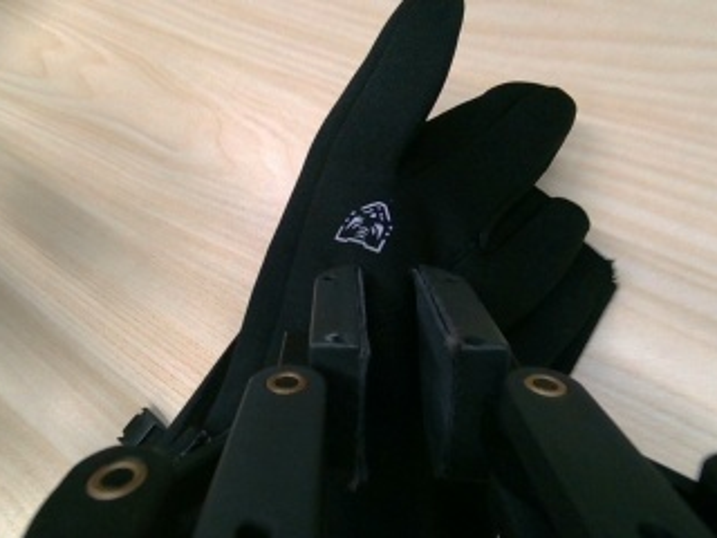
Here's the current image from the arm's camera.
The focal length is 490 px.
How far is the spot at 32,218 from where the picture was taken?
Close to 8.6 in.
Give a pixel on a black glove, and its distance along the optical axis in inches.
390,169, 4.1 in
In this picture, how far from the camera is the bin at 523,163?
I can't tell, because I don't see any bin.
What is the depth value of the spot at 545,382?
The spot at 545,382 sits about 2.8 in away.
